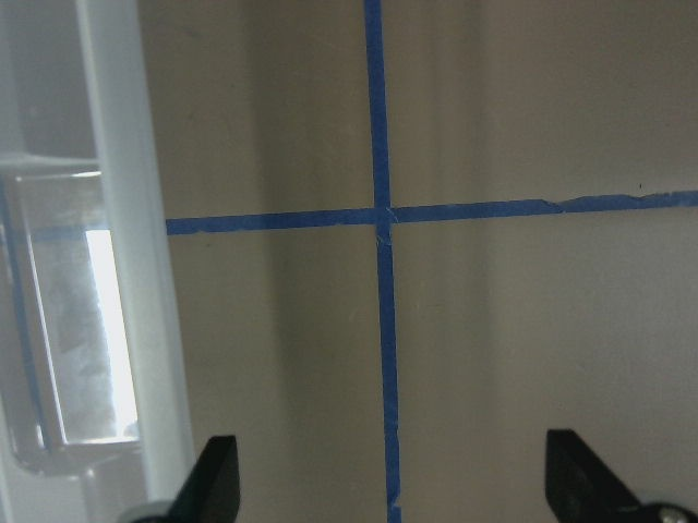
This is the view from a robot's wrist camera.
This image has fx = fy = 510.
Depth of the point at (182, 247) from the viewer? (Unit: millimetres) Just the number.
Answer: 321
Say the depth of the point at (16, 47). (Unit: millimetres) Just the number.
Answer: 297
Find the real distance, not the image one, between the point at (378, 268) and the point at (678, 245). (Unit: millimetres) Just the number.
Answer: 198
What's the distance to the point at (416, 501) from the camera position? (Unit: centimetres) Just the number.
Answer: 36
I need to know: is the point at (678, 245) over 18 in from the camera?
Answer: no
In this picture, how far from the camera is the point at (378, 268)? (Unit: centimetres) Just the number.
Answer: 33
